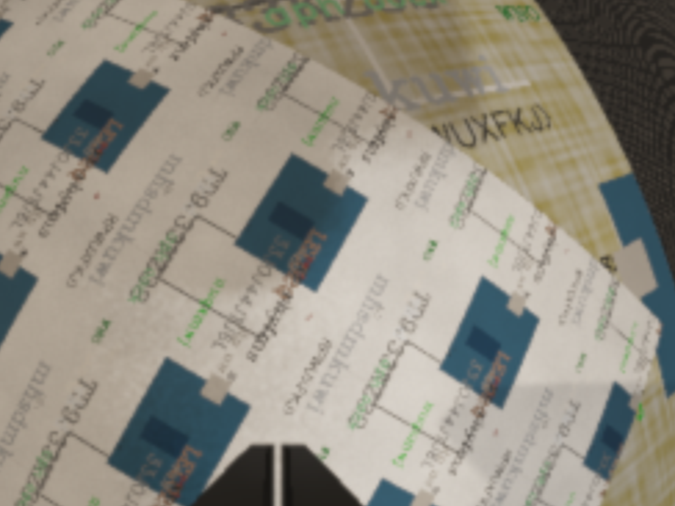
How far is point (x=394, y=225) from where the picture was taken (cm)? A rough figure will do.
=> Estimated at 13 centimeters.
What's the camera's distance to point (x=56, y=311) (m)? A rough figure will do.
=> Around 0.10 meters.
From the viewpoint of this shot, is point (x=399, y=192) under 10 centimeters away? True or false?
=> false
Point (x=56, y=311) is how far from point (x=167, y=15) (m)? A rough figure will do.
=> I get 0.09 meters.
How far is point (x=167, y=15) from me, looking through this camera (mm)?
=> That's 129 millimeters.
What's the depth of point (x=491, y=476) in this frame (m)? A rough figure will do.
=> About 0.12 meters.
